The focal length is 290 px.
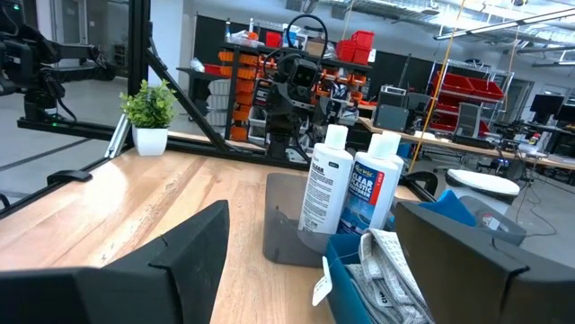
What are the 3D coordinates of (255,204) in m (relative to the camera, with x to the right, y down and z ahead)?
(-0.061, 0.075, 0.543)

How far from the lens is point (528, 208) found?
336.8 cm

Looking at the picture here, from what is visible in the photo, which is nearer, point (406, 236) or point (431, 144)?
point (406, 236)

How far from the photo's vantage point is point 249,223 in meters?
0.475

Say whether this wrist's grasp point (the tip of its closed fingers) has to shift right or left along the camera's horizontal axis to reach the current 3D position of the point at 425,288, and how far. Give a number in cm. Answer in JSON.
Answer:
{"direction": "right", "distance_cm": 3.1}

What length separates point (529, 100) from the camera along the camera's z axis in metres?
4.584

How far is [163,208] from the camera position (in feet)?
1.546

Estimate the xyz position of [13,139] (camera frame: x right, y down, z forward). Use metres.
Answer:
(-2.527, -0.224, 2.659)

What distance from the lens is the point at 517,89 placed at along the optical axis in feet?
15.178

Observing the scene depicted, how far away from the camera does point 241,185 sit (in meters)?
0.612

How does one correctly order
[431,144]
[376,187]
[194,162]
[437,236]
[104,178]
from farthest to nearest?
[431,144], [194,162], [104,178], [376,187], [437,236]

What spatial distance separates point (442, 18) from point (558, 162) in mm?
3188

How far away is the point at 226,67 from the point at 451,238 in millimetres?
2863

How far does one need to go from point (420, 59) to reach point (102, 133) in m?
5.158

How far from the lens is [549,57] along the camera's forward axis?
4.445m

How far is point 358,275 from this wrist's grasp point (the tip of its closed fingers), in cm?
23.3

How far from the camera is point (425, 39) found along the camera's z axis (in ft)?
15.480

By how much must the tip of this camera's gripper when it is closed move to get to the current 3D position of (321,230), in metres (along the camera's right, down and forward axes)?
(0.035, 0.074, 0.299)

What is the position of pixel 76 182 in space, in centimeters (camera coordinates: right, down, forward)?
(-36.7, 3.1, 50.1)

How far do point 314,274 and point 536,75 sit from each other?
5862mm

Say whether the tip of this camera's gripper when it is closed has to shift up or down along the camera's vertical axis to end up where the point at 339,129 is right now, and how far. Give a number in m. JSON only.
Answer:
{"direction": "up", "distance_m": 0.064}

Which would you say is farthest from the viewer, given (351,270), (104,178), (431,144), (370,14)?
(370,14)

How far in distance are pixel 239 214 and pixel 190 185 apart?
138mm

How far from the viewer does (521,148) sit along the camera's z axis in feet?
7.970

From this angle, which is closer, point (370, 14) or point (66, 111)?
point (66, 111)

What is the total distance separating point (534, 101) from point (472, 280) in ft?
18.741

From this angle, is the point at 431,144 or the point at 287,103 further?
the point at 431,144
